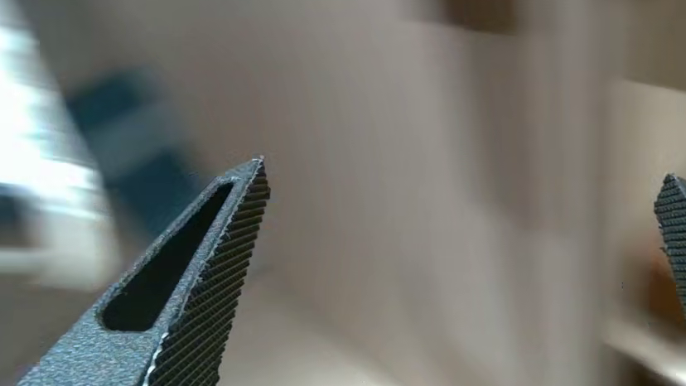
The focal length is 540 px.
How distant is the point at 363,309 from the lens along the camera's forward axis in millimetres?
906

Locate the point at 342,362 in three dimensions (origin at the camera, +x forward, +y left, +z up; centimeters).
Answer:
(118.6, -0.2, -38.0)

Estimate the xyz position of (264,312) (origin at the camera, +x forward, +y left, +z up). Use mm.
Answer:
(1385, 195, -308)

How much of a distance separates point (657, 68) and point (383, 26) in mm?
693

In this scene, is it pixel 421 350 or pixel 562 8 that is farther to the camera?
pixel 421 350

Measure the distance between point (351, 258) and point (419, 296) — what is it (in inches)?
5.91

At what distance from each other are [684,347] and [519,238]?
285 millimetres

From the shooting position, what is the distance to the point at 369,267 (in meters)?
0.738

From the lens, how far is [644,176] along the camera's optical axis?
0.716 m

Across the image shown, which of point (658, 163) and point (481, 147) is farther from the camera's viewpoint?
point (658, 163)

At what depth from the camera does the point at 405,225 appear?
558mm

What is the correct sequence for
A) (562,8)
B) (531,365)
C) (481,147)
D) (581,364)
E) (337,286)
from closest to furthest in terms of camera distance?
(562,8), (481,147), (581,364), (531,365), (337,286)

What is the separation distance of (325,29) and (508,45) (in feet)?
0.631

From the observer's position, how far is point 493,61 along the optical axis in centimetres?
31.9

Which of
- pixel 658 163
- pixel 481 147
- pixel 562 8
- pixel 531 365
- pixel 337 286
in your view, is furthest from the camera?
pixel 337 286

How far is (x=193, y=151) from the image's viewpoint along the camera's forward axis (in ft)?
3.697

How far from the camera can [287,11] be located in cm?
48.0

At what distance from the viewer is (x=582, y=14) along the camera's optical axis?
0.269m

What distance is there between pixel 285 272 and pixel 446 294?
0.672m

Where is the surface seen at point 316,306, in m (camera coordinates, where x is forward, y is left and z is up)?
(1.190, 0.056, -0.252)

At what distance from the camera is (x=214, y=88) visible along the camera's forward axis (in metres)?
0.763

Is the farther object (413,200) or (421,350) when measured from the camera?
(421,350)

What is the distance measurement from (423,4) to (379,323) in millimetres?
631
